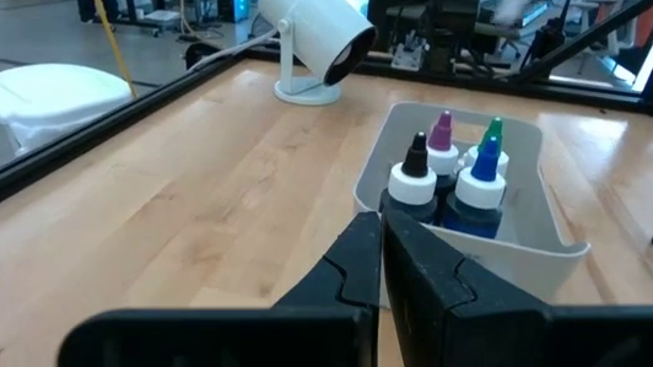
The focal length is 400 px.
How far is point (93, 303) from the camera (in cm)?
25.4
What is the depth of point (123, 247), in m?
0.301
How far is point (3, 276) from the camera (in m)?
0.267
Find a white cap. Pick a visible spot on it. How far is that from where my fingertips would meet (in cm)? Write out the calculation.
Where the fingertips would meet: at (377, 219), depth ≈ 11.0 cm
White cap: at (413, 189), depth ≈ 23.4 cm
Forward = object depth - fingertip depth = 23.4 - 11.0 = 12.4 cm
Right of the fingertips ≈ 3.2 cm
Down from the fingertips ≈ 0.4 cm
Total distance = √(forward² + right² + down²) = √(12.4² + 3.2² + 0.4²) = 12.8 cm
